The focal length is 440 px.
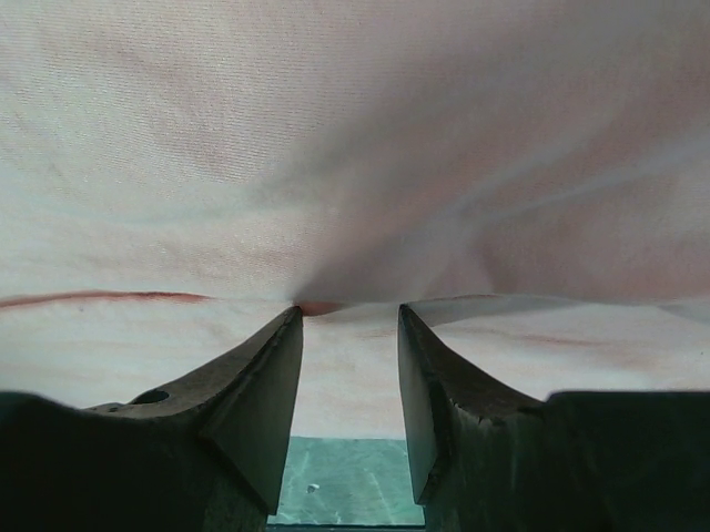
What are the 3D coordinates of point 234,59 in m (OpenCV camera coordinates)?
(-0.030, -0.047, 0.100)

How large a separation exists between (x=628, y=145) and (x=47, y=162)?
0.162 m

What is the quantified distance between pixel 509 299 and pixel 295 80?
0.285ft

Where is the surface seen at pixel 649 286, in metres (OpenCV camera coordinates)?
(0.078, 0.006, 0.117)

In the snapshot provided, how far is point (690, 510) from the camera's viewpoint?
0.094ft

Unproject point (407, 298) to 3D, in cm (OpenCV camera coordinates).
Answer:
(1.4, 1.1, 14.2)

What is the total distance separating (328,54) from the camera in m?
0.095

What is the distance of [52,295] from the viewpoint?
187mm

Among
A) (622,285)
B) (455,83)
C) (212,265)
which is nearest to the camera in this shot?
(455,83)

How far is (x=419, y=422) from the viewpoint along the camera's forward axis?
9.1 cm

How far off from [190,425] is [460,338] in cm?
11.2

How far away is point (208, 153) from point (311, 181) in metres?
0.029

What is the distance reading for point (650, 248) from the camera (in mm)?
112

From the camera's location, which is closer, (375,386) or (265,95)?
(265,95)

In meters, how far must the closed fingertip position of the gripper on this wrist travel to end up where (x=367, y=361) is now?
0.035

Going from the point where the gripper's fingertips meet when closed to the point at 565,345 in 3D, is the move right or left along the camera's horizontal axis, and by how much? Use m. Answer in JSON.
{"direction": "right", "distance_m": 0.073}

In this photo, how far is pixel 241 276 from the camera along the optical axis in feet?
0.496

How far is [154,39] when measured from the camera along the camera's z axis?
0.331 feet

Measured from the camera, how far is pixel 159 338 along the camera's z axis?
196 mm

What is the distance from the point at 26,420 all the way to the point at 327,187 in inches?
3.66

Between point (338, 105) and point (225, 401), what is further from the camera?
point (338, 105)

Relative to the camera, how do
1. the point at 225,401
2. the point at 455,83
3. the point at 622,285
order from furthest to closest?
the point at 622,285
the point at 455,83
the point at 225,401

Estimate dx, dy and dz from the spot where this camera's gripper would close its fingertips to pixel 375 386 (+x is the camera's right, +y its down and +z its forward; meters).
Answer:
(0.010, 0.034, 0.039)

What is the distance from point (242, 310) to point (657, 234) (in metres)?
0.136

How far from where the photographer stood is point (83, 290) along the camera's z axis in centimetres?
18.0

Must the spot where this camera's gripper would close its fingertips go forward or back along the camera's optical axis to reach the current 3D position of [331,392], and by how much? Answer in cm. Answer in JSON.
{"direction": "forward", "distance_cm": 5.0}

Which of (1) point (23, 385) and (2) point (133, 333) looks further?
(1) point (23, 385)
